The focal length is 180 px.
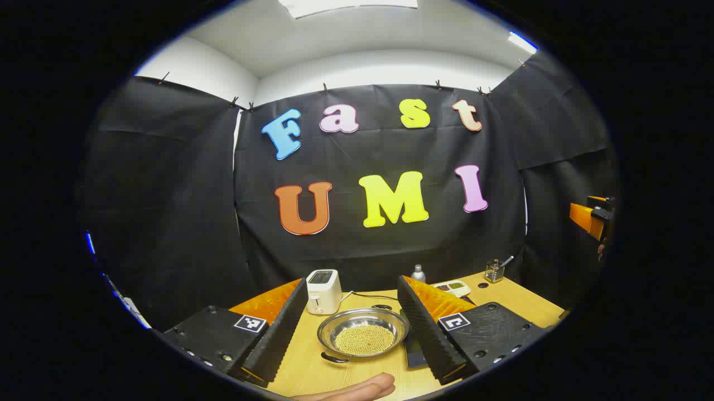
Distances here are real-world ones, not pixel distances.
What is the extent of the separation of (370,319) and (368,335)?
0.214ft

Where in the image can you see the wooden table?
(312,367)

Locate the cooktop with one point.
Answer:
[415, 351]

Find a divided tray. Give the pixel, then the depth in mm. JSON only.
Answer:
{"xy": [453, 287], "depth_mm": 611}

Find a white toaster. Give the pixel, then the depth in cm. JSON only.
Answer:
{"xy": [323, 291], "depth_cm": 56.0}

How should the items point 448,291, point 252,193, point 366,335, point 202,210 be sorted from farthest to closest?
point 252,193, point 202,210, point 448,291, point 366,335

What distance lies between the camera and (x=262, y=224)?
0.905 meters

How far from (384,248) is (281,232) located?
0.558 m

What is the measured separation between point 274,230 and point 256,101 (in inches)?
53.69

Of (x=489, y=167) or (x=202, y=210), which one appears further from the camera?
(x=489, y=167)

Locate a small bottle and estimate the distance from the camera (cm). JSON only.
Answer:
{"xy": [418, 273], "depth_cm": 61.2}

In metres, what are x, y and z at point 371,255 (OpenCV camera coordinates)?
(0.084, 0.302, 0.887)

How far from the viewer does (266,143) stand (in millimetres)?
956

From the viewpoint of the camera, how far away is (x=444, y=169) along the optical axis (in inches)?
34.55

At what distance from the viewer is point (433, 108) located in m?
0.928

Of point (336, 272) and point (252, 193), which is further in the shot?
point (252, 193)

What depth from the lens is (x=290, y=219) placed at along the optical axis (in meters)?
0.913

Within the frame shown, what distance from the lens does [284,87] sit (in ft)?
3.970

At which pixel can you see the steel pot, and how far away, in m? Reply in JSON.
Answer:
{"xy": [364, 333], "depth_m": 0.420}

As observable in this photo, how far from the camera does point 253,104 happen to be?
1.202 m

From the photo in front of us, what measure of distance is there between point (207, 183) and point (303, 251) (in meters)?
0.711

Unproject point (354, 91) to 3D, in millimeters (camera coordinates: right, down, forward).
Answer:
(-7, -872, 984)

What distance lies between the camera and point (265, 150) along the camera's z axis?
0.950 m
